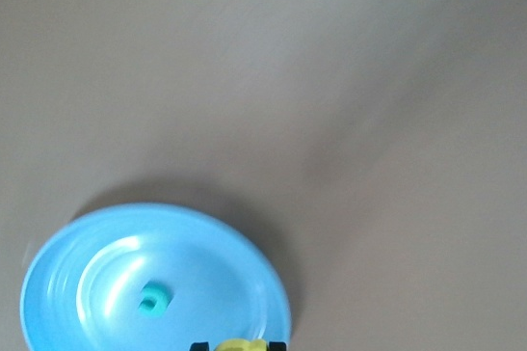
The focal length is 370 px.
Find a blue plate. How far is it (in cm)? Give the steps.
Pixel: (138, 282)
Edges: (27, 342), (257, 250)
Size in pixels = √((257 − 27)² + (342 − 250)²) = 248 px
True size ≈ 18.7 cm
Distance from the camera = focal length × true size / size in pixels = 370 × 18.7 / 248 = 27.9 cm
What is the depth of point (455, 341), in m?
0.319
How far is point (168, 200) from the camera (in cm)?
26.7
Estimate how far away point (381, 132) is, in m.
0.254
